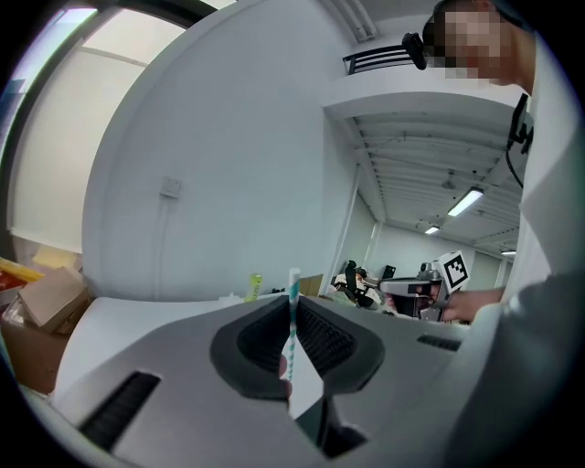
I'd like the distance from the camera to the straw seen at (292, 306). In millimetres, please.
96

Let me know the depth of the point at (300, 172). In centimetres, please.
103.5

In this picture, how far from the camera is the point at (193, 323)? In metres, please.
0.055

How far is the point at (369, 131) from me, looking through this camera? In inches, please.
58.2

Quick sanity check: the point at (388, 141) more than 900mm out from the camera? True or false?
true

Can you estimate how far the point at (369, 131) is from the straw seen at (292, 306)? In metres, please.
2.248

